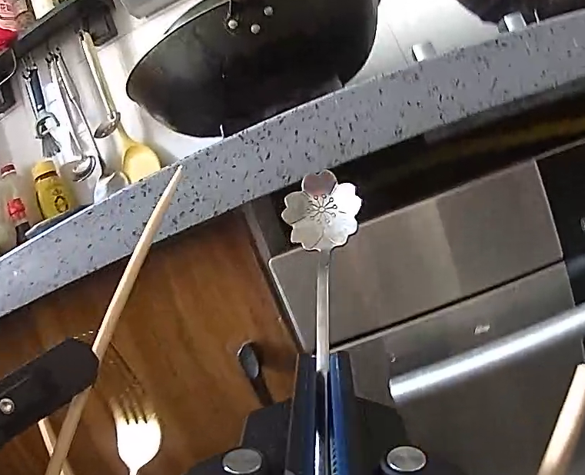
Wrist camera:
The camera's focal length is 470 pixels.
Estimate the distance that separates pixel (441, 300) and pixel (180, 414). I need it in millimetres. Leave out the unit. 225
distance camera pixel (4, 214)
I need it in millimetres. Leave out the unit. 814
Pixel (30, 30) — depth in millimetres? Leave out the unit. 791
What's the camera depth reading for pixel (180, 414) in millimetres? Leave out the unit. 360
Please tell me whether pixel (22, 222) or pixel (560, 200) is farther from the camera. pixel (22, 222)
Measure the straight-line distance from pixel (430, 396) to pixel (560, 200). I need it in millimetres. Leave out the unit. 163
Estimate the distance from the camera to pixel (441, 300). I need it in millimetres. Leave out the unit. 316
